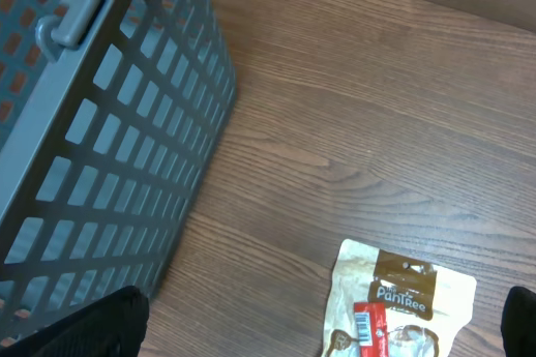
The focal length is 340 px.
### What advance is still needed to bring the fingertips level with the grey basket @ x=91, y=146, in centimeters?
12.0

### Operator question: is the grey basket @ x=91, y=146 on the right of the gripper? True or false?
false

